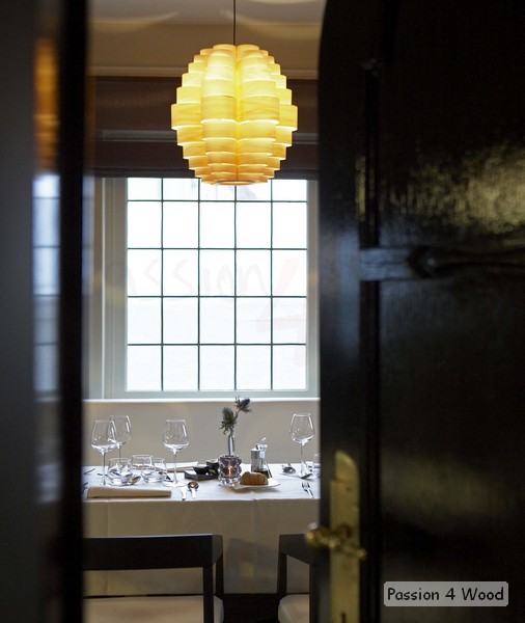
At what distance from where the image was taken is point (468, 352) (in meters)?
1.54

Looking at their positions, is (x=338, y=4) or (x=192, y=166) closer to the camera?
(x=338, y=4)

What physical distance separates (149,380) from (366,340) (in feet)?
14.8

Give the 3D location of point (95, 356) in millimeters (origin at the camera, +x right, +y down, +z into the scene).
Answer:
(-1114, 302, 5723)

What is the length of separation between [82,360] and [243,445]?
4.13 metres

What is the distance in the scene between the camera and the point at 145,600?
2.81m

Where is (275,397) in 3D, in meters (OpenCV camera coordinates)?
(0.09, 0.59, 5.91)

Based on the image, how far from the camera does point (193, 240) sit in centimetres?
585

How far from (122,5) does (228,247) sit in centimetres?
173

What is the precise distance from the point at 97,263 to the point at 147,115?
1031mm

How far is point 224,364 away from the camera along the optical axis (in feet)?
19.4

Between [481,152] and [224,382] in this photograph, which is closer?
[481,152]

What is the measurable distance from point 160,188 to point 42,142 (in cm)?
474

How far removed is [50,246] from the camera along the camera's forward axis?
3.81ft

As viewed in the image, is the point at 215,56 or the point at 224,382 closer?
the point at 215,56

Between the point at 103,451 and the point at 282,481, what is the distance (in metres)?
0.74

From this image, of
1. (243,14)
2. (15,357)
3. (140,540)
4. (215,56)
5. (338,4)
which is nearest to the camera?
(15,357)

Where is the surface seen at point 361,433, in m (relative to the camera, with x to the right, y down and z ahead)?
(0.17, 0.21, 1.49)

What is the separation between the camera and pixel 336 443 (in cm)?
152

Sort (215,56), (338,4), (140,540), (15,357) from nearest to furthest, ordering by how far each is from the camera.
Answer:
1. (15,357)
2. (338,4)
3. (140,540)
4. (215,56)

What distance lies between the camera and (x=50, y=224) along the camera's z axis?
1164 millimetres

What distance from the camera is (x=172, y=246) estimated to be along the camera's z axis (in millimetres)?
5840

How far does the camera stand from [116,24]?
16.9 ft
